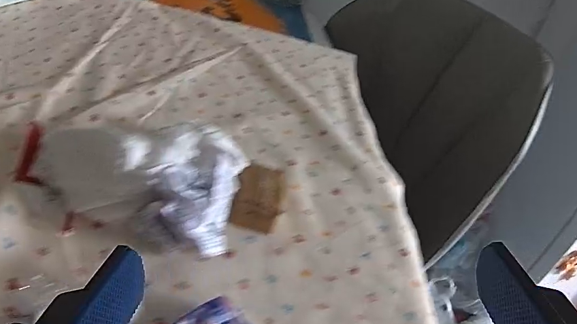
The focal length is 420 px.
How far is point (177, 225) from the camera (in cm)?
21.2
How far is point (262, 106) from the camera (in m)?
0.439
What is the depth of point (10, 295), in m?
0.173
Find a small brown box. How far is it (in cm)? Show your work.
Pixel: (260, 198)
Opposite edges: (251, 229), (267, 167)
Apparent size = sqrt((267 - 251)^2 + (229 - 167)^2) = 64 px
Physical size: about 4.7 cm
Depth = focal length * physical size / apparent size = 420 * 4.7 / 64 = 30.8 cm
